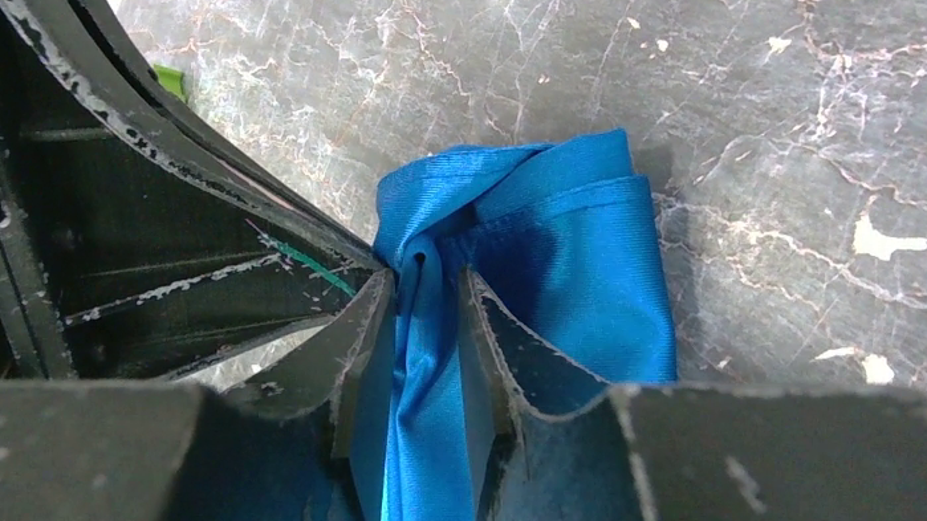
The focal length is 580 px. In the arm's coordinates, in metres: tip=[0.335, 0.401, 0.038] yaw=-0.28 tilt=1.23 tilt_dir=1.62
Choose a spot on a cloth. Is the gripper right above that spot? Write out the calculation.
Cloth: at (535, 212)
Going straight down, the gripper lands at: (430, 282)
Error right in the image ≈ 0.031 m
Error up in the image ≈ 0.014 m
Image right, in the arm's axes = (cos(yaw), sin(yaw)) = (cos(-0.28), sin(-0.28)) = (0.961, -0.276)
Image up, in the arm's axes = (-sin(yaw), cos(yaw)) = (0.276, 0.961)
Move = error right × image right + error up × image up = 0.031 × (0.961, -0.276) + 0.014 × (0.276, 0.961) = (0.034, 0.005) m
New position = tip + move = (0.335, 0.401) + (0.034, 0.005) = (0.369, 0.406) m
Distance to move = √(0.034² + 0.005²) = 0.034 m
Lined up (within 0.02 m)? 0.034 ≥ 0.02, so no
